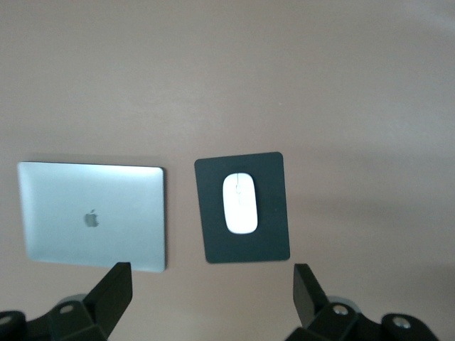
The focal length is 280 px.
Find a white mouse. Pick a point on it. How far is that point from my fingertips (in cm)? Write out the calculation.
Where the fingertips would meet: at (212, 277), depth ~ 16.4 cm
White mouse: at (239, 195), depth ~ 49.0 cm
Ahead = object depth - fingertip depth = 49.0 - 16.4 = 32.6 cm
Right of the fingertips ~ 2.7 cm
Down from the fingertips ~ -2.4 cm
Distance = sqrt(ahead**2 + right**2 + down**2) = sqrt(32.6**2 + 2.7**2 + (-2.4)**2) = 32.8 cm
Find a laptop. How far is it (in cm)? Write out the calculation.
Position in the image: (90, 214)
Opposite edges: (89, 265), (93, 165)
Span in the image = sqrt((93 - 89)**2 + (265 - 165)**2) = 100 px
Actual span ~ 21.1 cm
Distance = focal length * actual span / span in the image = 280 * 21.1 / 100 = 59.1 cm
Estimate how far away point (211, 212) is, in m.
0.527
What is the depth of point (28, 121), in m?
0.544
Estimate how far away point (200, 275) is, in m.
0.549
